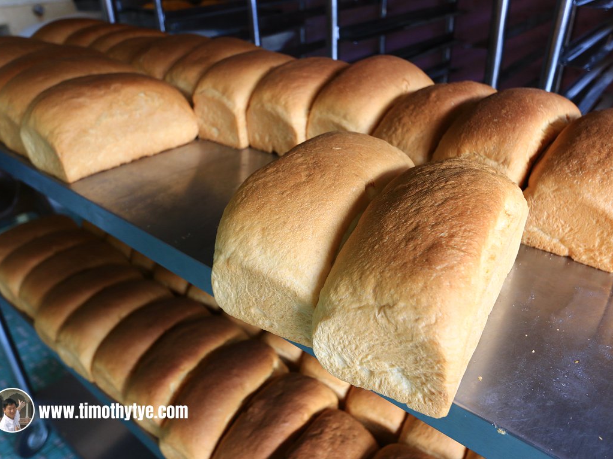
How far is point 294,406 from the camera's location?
1038mm

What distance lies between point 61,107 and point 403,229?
95 cm

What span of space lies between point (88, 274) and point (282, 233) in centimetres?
115

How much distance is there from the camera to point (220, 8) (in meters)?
2.49

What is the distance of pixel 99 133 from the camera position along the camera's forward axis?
115cm

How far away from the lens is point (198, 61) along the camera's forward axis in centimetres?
137

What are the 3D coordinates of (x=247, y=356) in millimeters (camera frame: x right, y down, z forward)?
(-147, 318, 1155)

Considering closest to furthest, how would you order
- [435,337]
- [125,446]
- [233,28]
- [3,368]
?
[435,337] → [125,446] → [3,368] → [233,28]

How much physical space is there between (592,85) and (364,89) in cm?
151

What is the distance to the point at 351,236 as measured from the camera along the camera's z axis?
2.10 feet

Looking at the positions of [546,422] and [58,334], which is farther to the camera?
[58,334]

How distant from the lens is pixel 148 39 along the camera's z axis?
1.65 metres

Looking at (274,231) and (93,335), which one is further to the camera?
(93,335)

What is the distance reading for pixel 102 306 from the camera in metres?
1.39

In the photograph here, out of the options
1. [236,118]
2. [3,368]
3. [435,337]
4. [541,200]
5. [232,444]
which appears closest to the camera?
[435,337]

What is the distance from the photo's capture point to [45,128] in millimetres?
1100

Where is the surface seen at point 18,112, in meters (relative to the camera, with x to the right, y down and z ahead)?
(-0.75, -0.31, 1.22)

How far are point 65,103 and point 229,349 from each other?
2.40 feet

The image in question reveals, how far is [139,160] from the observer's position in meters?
1.23

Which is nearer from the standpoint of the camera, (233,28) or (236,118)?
(236,118)

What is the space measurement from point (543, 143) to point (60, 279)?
4.94 ft

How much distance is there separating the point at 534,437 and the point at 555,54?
978 millimetres

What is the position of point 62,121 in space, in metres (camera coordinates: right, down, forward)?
(-0.58, -0.26, 1.10)
